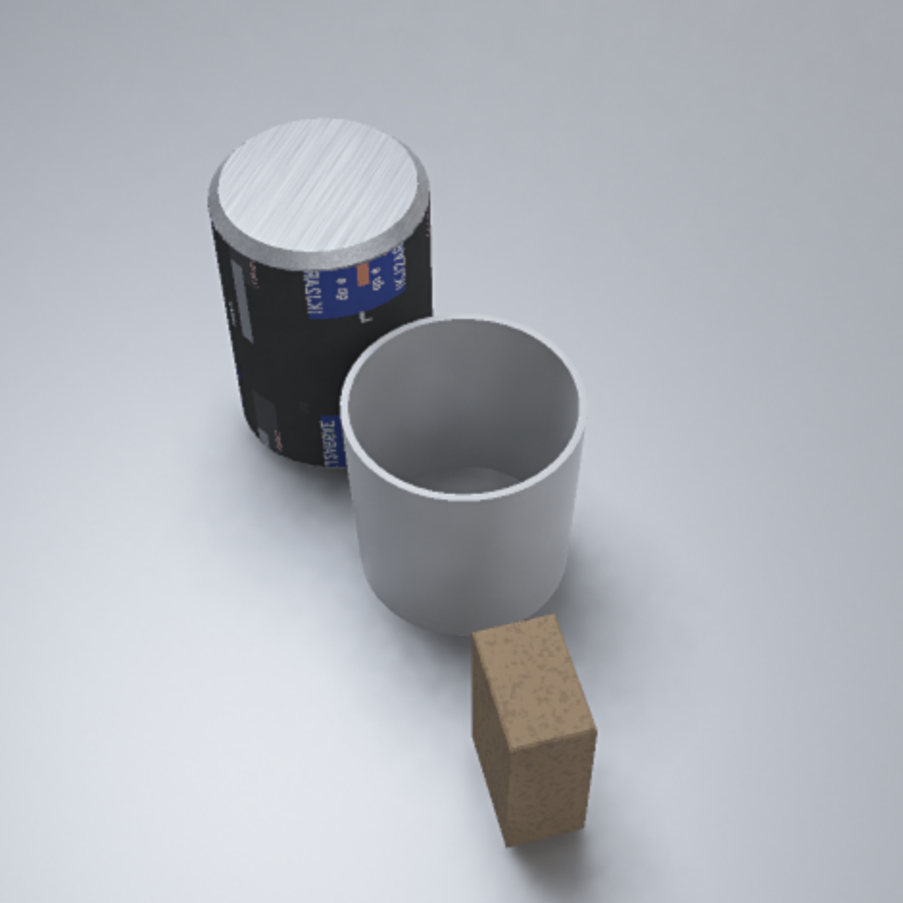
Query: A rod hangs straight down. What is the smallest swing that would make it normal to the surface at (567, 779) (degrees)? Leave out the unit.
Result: 90
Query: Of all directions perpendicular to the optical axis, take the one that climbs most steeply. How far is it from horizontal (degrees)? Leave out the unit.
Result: 39
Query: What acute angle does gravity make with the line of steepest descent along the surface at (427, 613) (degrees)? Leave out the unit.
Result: 2
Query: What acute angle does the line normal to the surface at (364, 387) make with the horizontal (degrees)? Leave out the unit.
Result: 2
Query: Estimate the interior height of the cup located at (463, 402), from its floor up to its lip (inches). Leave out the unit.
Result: 3
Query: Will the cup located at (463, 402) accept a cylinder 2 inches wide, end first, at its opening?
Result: Yes
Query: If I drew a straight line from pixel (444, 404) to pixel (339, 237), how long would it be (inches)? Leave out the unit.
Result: 3
